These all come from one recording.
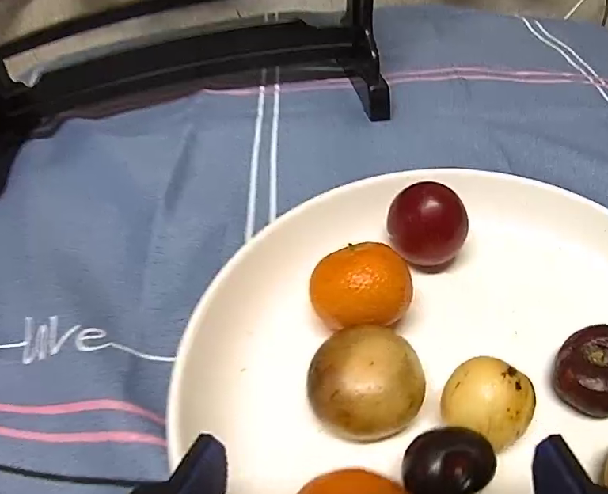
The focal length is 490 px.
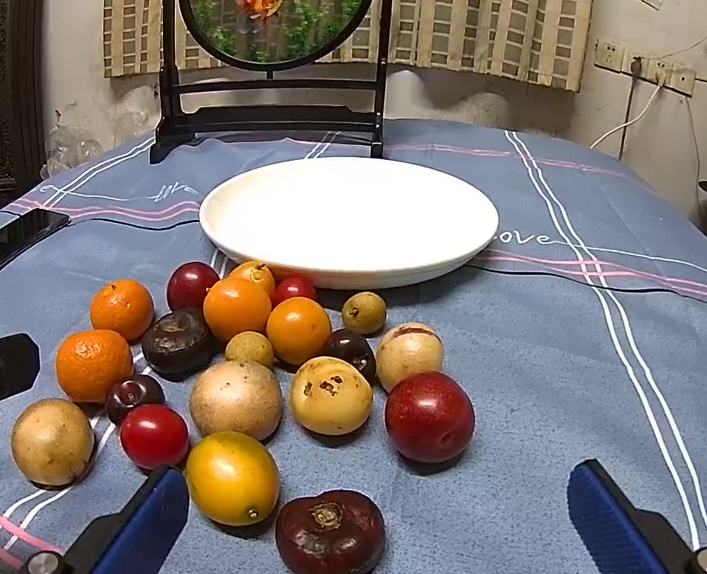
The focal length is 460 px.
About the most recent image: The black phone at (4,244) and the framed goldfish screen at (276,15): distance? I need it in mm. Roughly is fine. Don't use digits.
four hundred eighty-eight millimetres
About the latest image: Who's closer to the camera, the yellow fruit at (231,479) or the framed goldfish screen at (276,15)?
the yellow fruit
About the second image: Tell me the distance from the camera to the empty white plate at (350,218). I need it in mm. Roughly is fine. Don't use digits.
four hundred twenty-four millimetres
